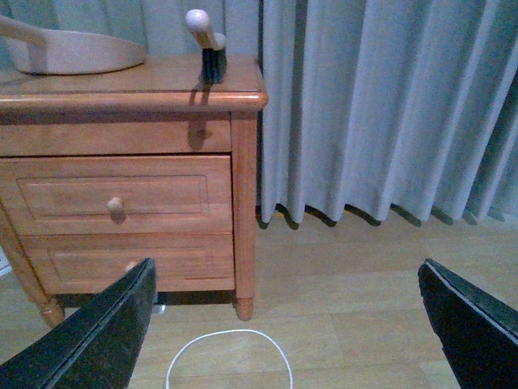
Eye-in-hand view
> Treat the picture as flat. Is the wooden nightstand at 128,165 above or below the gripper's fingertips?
above
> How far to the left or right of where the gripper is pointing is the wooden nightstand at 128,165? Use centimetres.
left: 20.5 centimetres
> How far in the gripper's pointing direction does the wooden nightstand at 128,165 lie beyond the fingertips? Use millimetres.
roughly 366 millimetres
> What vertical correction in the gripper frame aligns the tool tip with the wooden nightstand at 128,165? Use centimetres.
down: 12.9 centimetres
